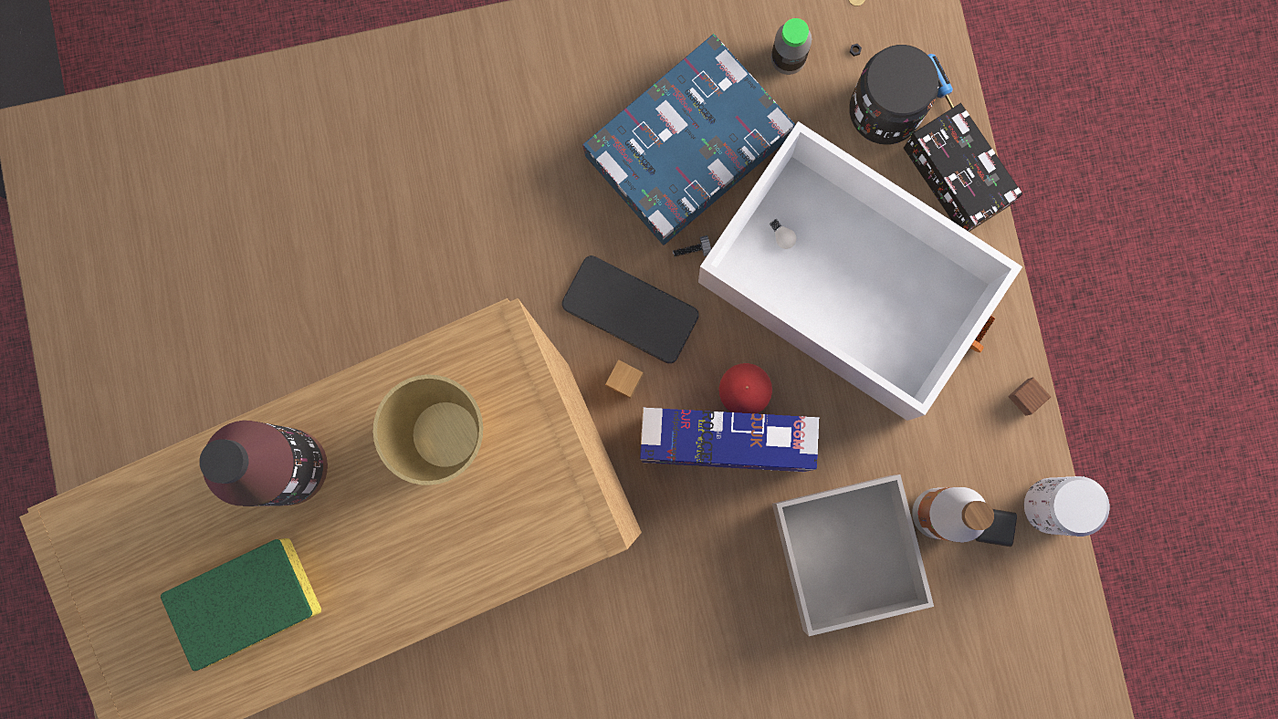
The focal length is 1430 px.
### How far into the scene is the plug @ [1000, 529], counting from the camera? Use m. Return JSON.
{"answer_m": 1.67}

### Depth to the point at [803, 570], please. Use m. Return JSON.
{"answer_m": 1.69}

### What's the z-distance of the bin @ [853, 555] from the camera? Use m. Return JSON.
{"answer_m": 1.69}

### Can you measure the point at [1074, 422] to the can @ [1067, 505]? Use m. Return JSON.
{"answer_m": 0.98}

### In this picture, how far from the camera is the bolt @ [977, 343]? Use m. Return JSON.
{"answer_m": 1.69}

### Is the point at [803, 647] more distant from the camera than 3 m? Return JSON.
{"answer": false}

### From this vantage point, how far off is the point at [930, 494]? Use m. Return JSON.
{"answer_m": 1.63}

